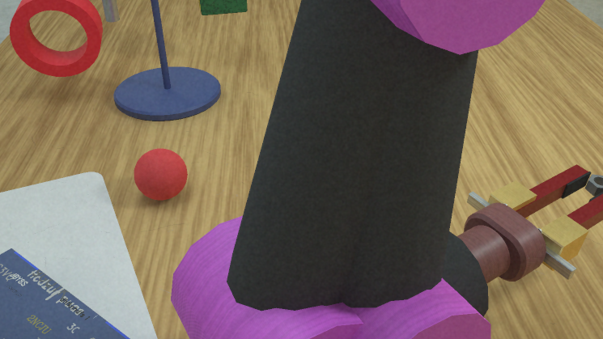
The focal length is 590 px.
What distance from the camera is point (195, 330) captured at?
1.231 ft

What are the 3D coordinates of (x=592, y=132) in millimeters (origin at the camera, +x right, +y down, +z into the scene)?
(391, -50, 775)

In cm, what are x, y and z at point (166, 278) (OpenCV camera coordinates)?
(-12.7, 10.3, 55.9)

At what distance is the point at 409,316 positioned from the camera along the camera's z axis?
1.085 feet

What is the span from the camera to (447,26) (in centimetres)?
25.3

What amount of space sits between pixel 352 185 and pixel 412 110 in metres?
0.050

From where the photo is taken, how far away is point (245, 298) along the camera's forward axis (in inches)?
13.67

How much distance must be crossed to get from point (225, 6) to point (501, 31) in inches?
25.59

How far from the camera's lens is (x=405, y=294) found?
0.339 m

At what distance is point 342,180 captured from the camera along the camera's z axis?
301 millimetres

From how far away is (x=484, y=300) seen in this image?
39.6 centimetres

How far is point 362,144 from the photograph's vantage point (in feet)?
0.961

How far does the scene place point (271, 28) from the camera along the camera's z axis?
3.544ft

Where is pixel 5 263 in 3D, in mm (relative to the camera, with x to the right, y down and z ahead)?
(-258, 82, 523)

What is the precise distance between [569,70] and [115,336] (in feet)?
2.626

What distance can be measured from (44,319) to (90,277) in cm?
9.2

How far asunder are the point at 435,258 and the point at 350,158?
90mm

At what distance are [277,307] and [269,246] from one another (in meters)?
0.038
